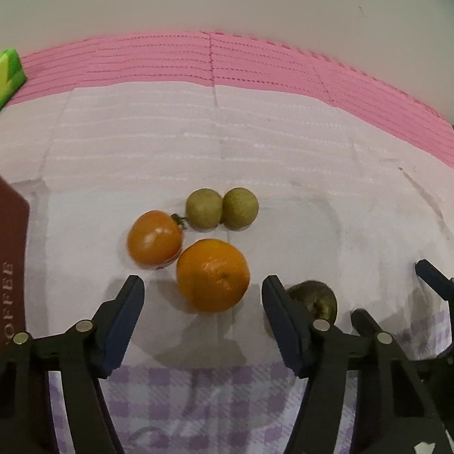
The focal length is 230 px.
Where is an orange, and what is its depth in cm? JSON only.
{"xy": [213, 273], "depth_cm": 11.5}
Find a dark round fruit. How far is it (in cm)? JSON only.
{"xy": [313, 294], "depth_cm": 12.3}
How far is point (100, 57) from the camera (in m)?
0.229
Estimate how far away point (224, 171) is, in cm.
17.6
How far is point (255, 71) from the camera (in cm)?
23.3
